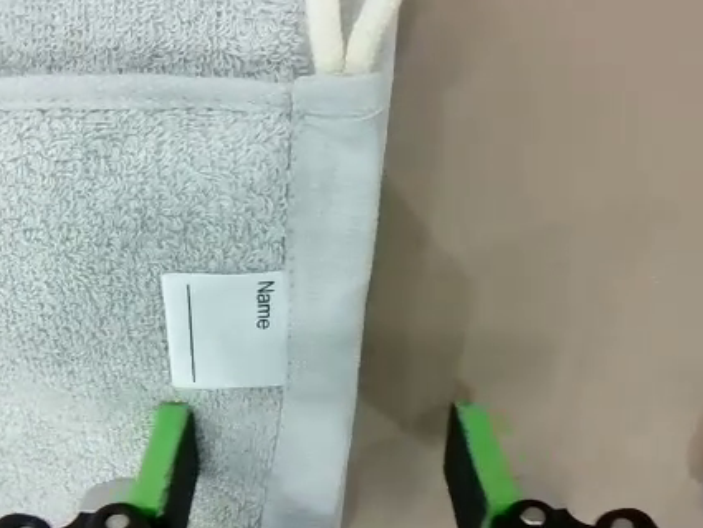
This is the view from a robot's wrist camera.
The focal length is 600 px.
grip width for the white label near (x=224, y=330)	2.7 centimeters.
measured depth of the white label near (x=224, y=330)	13.4 centimeters.
